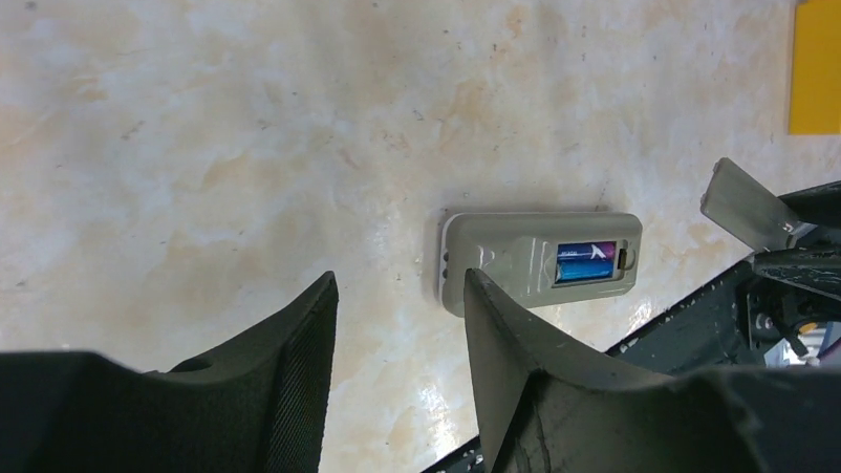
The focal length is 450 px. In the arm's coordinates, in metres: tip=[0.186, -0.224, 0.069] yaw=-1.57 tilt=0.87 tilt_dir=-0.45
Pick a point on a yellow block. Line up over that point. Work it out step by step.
Yellow block: pixel (814, 119)
Where the gripper would land: (343, 252)
Offset right in the image ≈ 0.371 m
Offset up in the image ≈ 0.078 m
Image right, in the arm's axes = (cos(yaw), sin(yaw)) = (cos(-1.57), sin(-1.57)) = (0.001, -1.000)
Image up, in the arm's axes = (-sin(yaw), cos(yaw)) = (1.000, 0.001)
Move = offset right × image right + offset up × image up = 0.371 × (0.001, -1.000) + 0.078 × (1.000, 0.001) = (0.078, -0.371) m
Target = tip + move = (0.186, -0.224) + (0.078, -0.371) = (0.264, -0.595) m
Distance to move = √(0.078² + (-0.371)²) = 0.379 m
Lined up already (within 0.02 m)? 0.379 ≥ 0.02, so no
